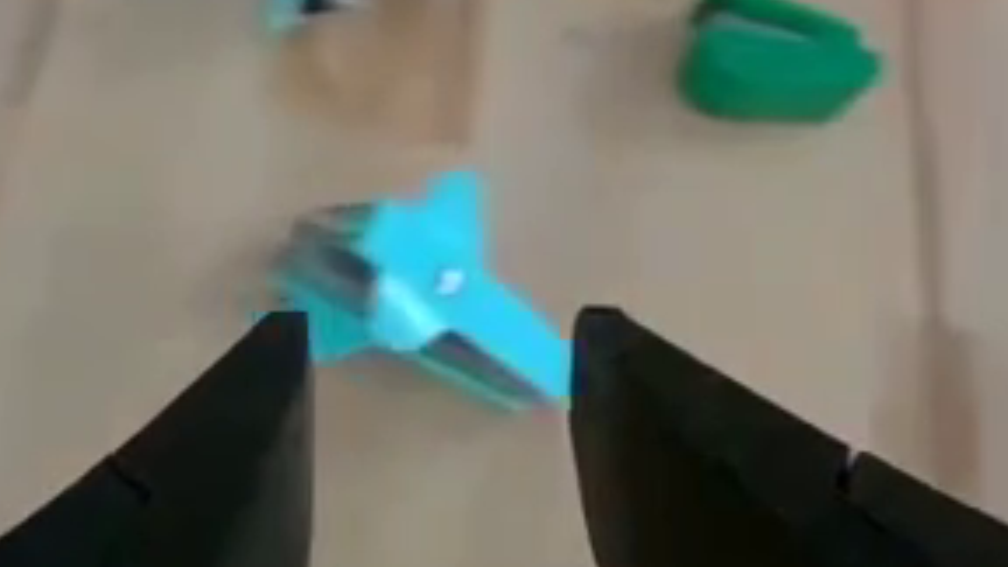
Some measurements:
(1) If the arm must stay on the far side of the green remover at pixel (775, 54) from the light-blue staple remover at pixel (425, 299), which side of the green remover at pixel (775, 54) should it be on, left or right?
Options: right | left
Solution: right
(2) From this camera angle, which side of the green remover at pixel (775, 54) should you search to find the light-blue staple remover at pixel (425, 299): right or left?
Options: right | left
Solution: left
